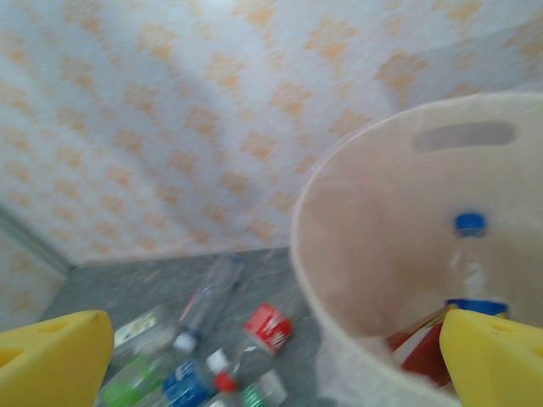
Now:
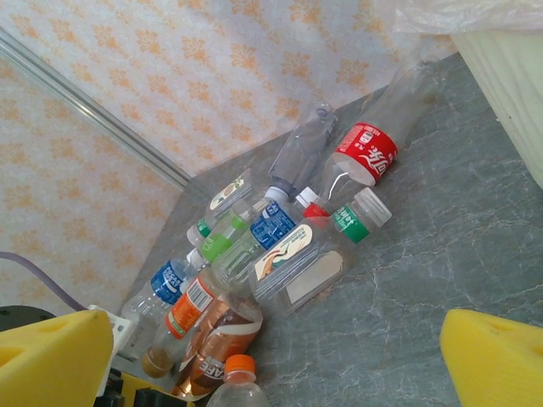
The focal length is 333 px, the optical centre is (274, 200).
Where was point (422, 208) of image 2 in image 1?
[308, 388]
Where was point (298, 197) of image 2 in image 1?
[209, 361]
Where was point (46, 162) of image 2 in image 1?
out of view
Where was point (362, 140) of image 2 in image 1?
[269, 325]
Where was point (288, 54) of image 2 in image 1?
[210, 204]
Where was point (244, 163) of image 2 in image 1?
[146, 274]
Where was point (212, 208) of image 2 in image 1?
[117, 343]
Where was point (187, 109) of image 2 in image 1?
[92, 213]
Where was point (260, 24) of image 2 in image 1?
[191, 179]
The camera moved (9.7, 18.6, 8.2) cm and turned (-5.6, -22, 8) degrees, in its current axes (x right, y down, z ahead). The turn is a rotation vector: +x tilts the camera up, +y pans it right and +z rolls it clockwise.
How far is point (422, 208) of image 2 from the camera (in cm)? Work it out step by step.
Same point in image 1: (308, 388)
Lens distortion: small
With the camera's turn undone = (308, 388) rotated by (5.6, 22, -8) degrees = (471, 353)
Parallax in y = 353 - 208 = 145 px
Pixels from centre = 353 - 200 = 153 px
Depth = (focal length × move down - pixels from centre × move ahead) / parallax = (333 × 18.6 - 153 × 8.2) / 145 = (6193.8 - 1254.6) / 145 = 4939.2 / 145 = 34.1 cm
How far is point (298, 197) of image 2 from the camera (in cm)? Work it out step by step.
Same point in image 1: (209, 361)
Lens distortion: small
With the camera's turn undone = (209, 361) rotated by (5.6, 22, -8) degrees = (359, 322)
Parallax in y = 322 - 197 = 125 px
Pixels from centre = 322 - 200 = 122 px
Depth = (focal length × move down - pixels from centre × move ahead) / parallax = (333 × 18.6 - 122 × 8.2) / 125 = (6193.8 - 1000.4) / 125 = 5193.4 / 125 = 41.5 cm
